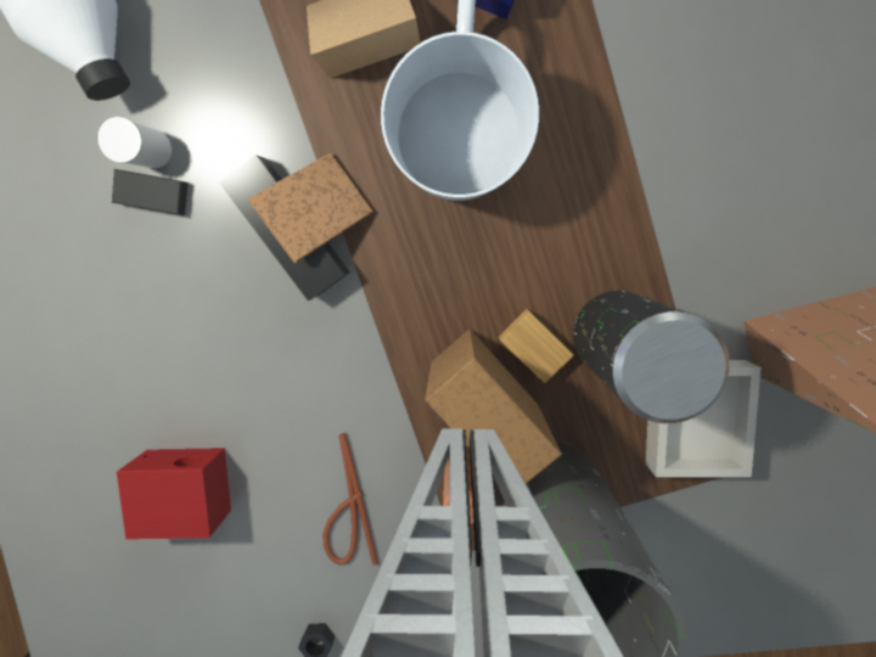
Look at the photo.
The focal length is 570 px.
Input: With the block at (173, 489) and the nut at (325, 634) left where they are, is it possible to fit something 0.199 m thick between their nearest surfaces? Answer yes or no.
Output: no
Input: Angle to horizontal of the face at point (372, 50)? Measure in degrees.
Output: 90°
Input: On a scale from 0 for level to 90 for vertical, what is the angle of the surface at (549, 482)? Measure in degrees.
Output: 90°
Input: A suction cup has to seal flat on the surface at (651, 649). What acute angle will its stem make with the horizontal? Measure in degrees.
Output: 0°
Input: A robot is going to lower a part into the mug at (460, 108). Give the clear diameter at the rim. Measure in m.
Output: 0.092 m
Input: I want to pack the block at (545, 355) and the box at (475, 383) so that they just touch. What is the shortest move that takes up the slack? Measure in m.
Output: 0.013 m
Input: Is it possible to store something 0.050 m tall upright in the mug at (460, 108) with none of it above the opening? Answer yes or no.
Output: yes
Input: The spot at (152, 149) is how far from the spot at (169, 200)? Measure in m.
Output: 0.037 m
